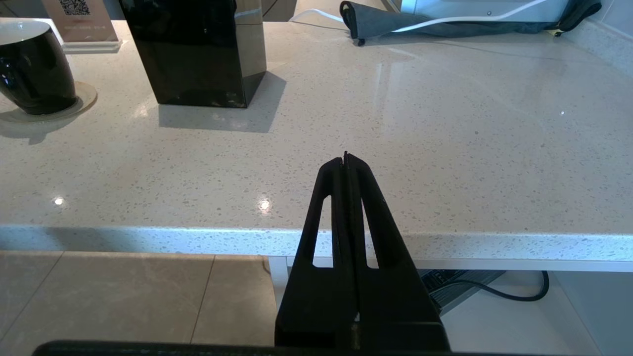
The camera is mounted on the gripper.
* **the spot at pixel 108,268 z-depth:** 122.2 centimetres
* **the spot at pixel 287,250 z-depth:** 31.5 centimetres
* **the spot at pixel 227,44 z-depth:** 39.1 centimetres
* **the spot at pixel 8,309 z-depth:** 110.8 centimetres
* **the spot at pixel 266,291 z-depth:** 115.8 centimetres
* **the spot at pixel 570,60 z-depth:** 60.9 centimetres
